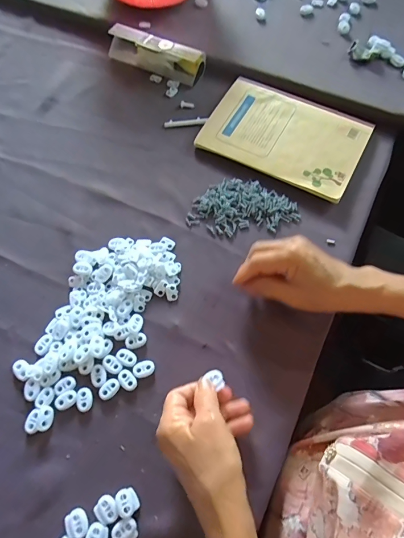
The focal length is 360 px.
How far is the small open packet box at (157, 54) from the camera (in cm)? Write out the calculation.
Edges: (108, 32), (205, 66)
Real size ≈ 15.6 cm
Size in the image = √((205 − 108)² + (66 − 32)²) = 103 px
Distance from the camera = focal length × real size ÷ size in the image = 360 × 15.6 ÷ 103 = 54.5 cm
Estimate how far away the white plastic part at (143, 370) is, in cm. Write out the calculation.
Edges: (132, 369), (155, 369)
Real size ≈ 2.4 cm
Size in the image = 155 − 132 = 23 px
Distance from the camera = focal length × real size ÷ size in the image = 360 × 2.4 ÷ 23 = 37.6 cm
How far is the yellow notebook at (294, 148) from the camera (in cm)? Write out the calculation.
Edges: (215, 107), (357, 164)
Real size ≈ 20.9 cm
Size in the image = √((357 − 215)² + (164 − 107)²) = 153 px
Distance from the camera = focal length × real size ÷ size in the image = 360 × 20.9 ÷ 153 = 49.2 cm
